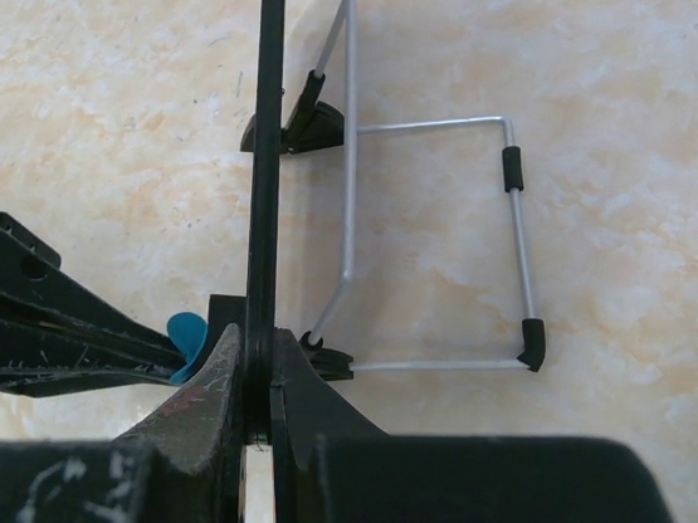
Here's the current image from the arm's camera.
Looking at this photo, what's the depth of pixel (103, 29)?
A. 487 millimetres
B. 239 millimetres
A. 487 millimetres
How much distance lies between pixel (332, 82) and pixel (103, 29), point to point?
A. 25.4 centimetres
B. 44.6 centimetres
A. 25.4 centimetres
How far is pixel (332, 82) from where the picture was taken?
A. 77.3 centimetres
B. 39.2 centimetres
B. 39.2 centimetres
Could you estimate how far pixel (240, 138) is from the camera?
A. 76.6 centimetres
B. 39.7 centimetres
B. 39.7 centimetres
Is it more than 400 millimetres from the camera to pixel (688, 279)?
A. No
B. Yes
A. No
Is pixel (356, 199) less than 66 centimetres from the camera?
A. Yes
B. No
A. Yes
